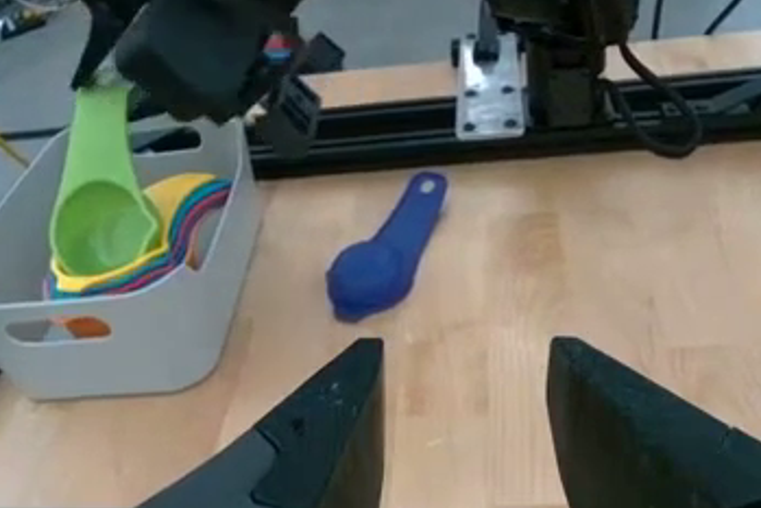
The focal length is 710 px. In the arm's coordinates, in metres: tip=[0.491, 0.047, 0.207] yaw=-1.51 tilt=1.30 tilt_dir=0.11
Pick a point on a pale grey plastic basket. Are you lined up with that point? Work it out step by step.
Pale grey plastic basket: at (112, 306)
Spot straight below the gripper: below the image
Error right in the image ≈ -0.175 m
Error up in the image ≈ 0.190 m
Image right, in the arm's axes = (cos(yaw), sin(yaw)) = (cos(-1.51), sin(-1.51)) = (0.061, -0.998)
Image up, in the arm's axes = (-sin(yaw), cos(yaw)) = (0.998, 0.061)
Move = error right × image right + error up × image up = -0.175 × (0.061, -0.998) + 0.190 × (0.998, 0.061) = (0.179, 0.186) m
Goal = tip + move = (0.491, 0.047) + (0.179, 0.186) = (0.670, 0.233) m
Length of the move = √(0.179² + 0.186²) = 0.258 m
Lined up (within 0.02 m)? 0.258 ≥ 0.02, so no
